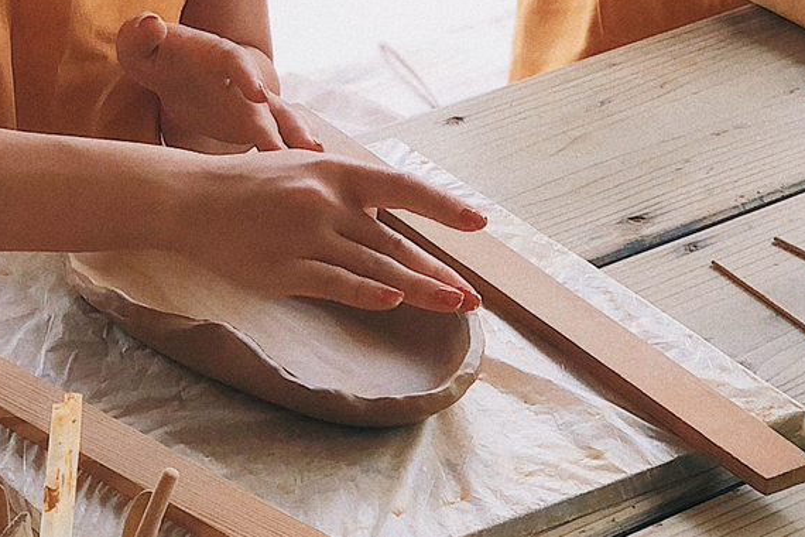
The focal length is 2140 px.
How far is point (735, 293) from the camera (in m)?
1.293
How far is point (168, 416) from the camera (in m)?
1.162
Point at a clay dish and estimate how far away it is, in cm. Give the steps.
Position in the image: (288, 339)
Endpoints: (74, 280), (469, 385)
Span in pixels = √((469 - 74)² + (385 - 280)²) = 409 px
True span ≈ 23.1 cm
Distance = focal length · true span / span in pixels = 2140 · 23.1 / 409 = 120.9 cm
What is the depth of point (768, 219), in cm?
136.7
